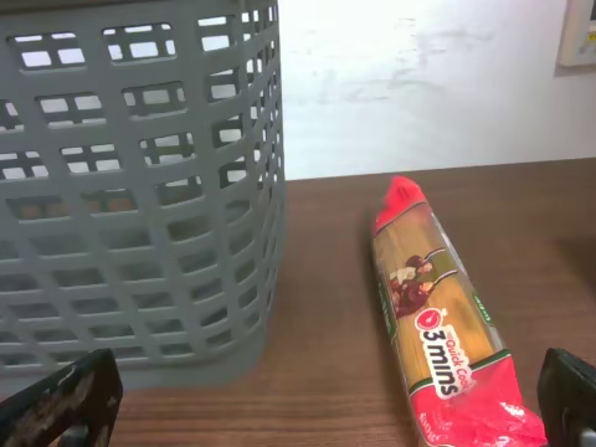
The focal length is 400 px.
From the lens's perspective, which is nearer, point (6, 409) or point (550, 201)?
point (6, 409)

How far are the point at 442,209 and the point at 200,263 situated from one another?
349mm

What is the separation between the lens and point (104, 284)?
0.24 m

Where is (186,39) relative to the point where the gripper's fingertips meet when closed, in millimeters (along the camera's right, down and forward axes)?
(-54, -112, 78)

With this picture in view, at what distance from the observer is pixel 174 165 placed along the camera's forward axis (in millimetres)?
203

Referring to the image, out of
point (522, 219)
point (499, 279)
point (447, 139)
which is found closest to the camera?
point (499, 279)

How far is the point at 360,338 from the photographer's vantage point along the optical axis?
12.91 inches

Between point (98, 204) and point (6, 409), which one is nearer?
point (6, 409)

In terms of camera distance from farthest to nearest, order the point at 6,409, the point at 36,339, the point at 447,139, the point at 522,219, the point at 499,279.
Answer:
1. the point at 447,139
2. the point at 522,219
3. the point at 499,279
4. the point at 36,339
5. the point at 6,409

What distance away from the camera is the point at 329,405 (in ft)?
0.91

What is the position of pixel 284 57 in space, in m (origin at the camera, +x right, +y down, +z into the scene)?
(-0.016, -0.224, 0.545)

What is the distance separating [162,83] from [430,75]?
18.10 inches

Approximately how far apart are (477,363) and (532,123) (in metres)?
0.47

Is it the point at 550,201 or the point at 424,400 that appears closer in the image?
the point at 424,400

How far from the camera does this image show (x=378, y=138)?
59.2 cm

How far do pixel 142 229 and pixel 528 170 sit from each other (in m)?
0.55

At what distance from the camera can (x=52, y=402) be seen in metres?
0.07

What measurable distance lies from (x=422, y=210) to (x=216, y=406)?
0.24m

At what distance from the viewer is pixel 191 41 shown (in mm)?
174

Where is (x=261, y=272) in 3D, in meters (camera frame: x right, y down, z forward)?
(-0.024, 0.033, 0.276)

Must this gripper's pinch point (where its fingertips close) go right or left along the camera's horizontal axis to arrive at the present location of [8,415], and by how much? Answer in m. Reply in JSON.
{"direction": "left", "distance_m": 0.054}

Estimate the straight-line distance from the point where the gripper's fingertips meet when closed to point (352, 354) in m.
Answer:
0.23

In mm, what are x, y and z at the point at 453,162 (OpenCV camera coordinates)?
(242, -95, 604)

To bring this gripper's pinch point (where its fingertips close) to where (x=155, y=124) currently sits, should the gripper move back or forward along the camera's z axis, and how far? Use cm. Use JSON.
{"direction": "forward", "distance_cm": 9.5}

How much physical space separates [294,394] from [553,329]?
0.21m

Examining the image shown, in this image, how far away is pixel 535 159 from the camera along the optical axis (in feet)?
1.95

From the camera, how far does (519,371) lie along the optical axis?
0.907ft
